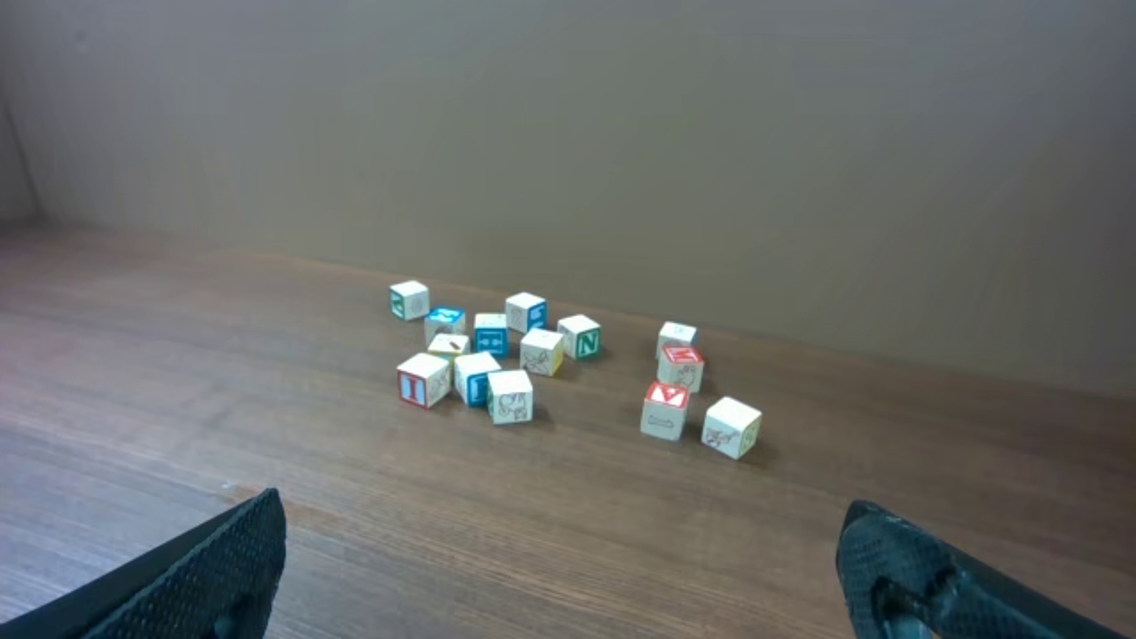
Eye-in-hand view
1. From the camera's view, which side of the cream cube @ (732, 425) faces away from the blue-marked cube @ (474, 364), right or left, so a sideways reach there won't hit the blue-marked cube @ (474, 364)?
right
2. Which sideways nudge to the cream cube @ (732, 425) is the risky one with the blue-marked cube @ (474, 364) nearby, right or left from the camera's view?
left
